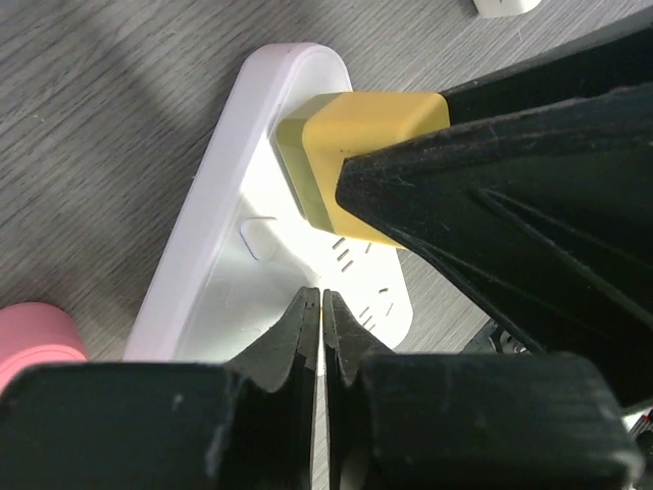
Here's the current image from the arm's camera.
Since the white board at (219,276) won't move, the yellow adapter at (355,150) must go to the left in the image to meet it.
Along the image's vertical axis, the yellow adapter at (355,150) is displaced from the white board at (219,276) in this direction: up.
